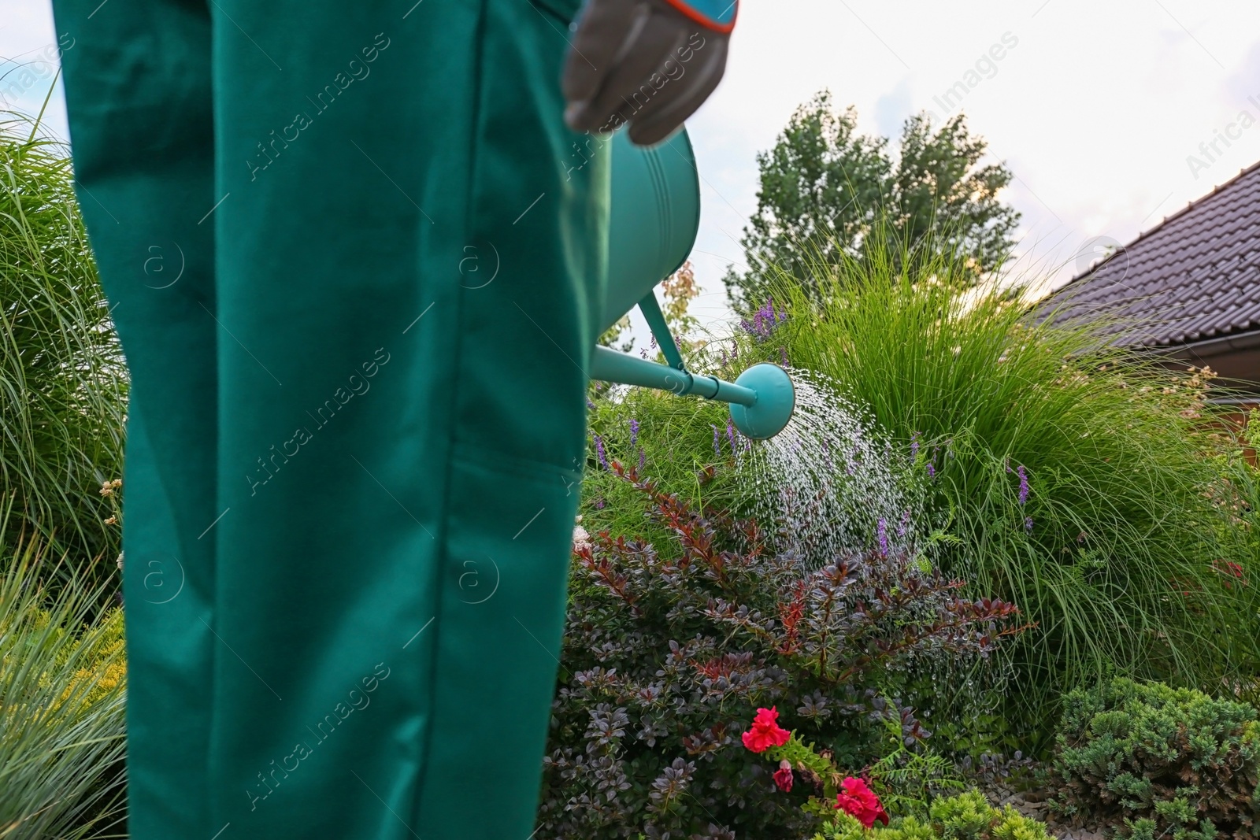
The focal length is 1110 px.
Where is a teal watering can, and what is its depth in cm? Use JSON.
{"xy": [659, 256], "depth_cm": 126.1}
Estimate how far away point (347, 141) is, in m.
1.144
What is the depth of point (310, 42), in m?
1.144
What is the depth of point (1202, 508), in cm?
186.6
